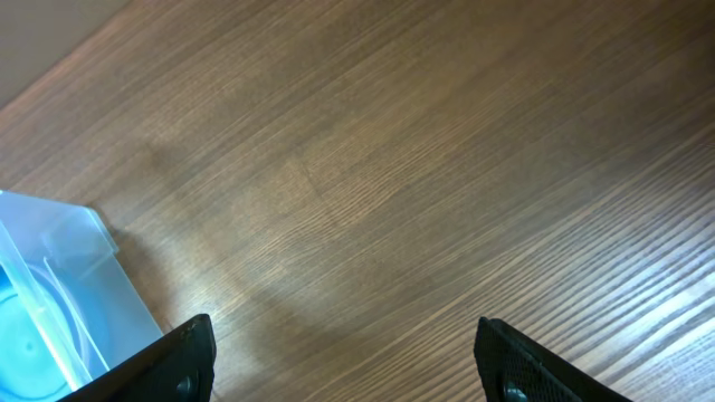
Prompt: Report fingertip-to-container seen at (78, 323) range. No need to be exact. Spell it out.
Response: three hundred seventeen millimetres

